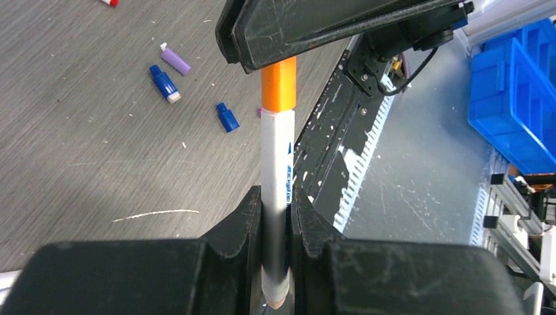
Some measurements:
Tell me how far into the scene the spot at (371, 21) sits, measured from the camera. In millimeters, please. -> Approximately 88 millimeters.
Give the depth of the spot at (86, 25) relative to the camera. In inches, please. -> Approximately 10.3 inches.
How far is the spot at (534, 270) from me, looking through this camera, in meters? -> Approximately 0.707 meters.
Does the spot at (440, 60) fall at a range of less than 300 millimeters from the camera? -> No.
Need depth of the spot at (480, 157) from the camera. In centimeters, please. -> Approximately 65.7 centimeters.
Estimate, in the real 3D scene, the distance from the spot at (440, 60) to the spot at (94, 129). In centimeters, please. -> Approximately 65.5 centimeters.
